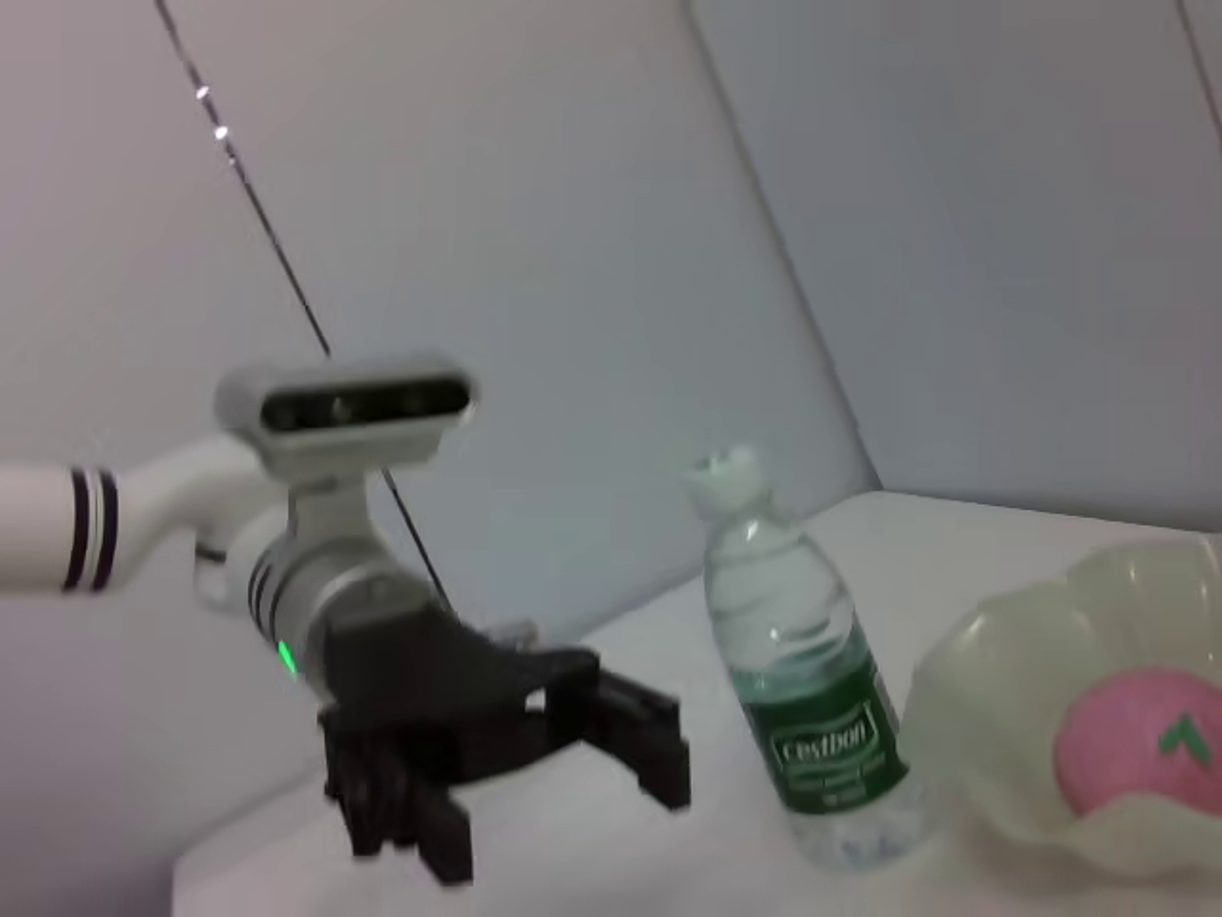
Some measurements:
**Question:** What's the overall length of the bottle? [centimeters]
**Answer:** 17.7

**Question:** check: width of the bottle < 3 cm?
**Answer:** no

